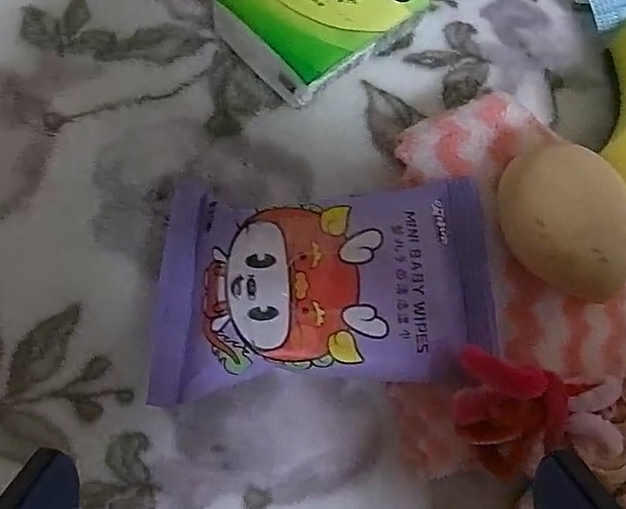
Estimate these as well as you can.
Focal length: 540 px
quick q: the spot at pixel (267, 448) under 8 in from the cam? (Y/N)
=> Y
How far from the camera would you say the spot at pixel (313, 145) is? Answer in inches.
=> 7 in, roughly.
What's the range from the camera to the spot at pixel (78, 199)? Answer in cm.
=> Around 16 cm.
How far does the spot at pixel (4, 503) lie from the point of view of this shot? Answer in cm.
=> It's about 8 cm away.
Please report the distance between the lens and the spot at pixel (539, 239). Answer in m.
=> Approximately 0.14 m.
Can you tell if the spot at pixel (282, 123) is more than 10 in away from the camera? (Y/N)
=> N
